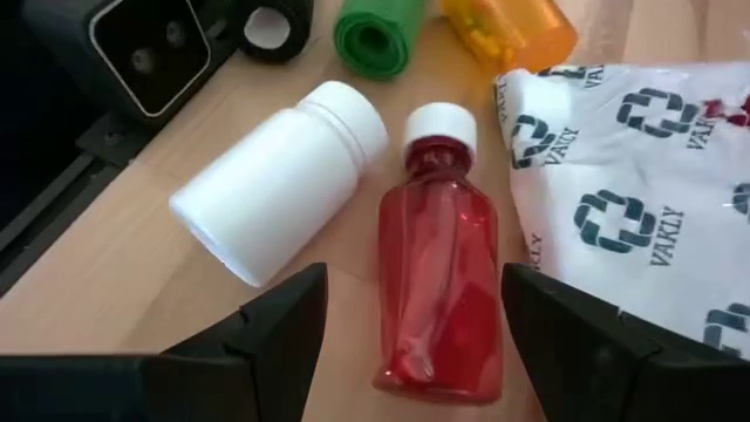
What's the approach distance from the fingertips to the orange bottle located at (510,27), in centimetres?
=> Approx. 9.4cm.
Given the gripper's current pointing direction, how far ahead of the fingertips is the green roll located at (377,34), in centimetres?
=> 8.7cm ahead.
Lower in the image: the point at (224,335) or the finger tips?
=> In the image, the point at (224,335) appears lower than the finger tips.
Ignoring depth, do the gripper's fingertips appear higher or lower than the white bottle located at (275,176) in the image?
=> In the image, the gripper's fingertips appear lower than the white bottle located at (275,176).
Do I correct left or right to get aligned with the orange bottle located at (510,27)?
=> It's right for the orange bottle located at (510,27).
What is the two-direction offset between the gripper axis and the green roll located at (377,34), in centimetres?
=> It's 1.1cm left and 7.1cm up.
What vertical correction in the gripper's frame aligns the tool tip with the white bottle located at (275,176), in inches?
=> You'd move 1.0in up.
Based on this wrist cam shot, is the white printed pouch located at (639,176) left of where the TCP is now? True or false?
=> False
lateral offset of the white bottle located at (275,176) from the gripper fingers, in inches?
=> Best guess: 1.7in left.
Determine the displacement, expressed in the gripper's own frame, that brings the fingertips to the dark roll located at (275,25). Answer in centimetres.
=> It's 5.5cm left, 7.4cm up and 8.4cm forward.
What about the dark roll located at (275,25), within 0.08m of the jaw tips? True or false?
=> False
